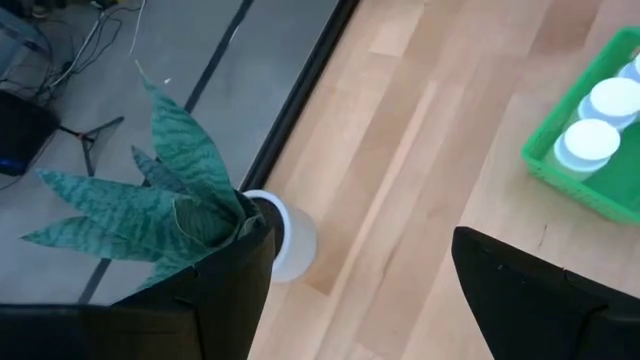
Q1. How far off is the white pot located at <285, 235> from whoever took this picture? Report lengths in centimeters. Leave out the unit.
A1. 32.6

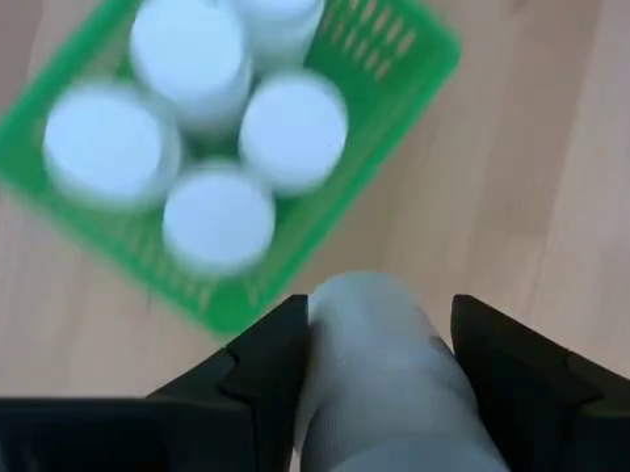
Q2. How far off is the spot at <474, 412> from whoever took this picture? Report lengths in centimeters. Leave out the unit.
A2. 7.2

